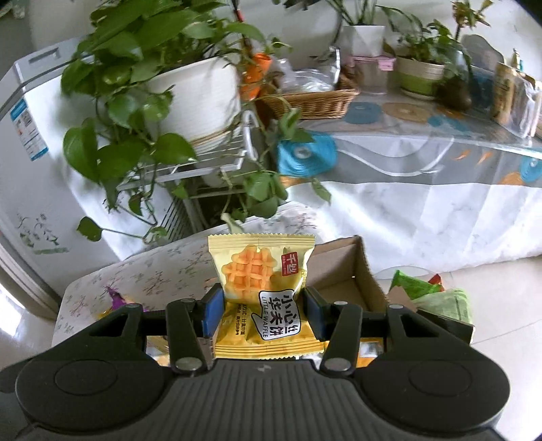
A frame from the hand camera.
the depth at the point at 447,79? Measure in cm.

41.5 cm

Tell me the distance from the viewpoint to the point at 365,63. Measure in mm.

467 mm

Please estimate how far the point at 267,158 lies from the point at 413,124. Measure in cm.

29.4 cm

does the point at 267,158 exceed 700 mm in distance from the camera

no

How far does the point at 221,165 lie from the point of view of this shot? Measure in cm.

34.6 cm

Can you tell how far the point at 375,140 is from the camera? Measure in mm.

375 mm

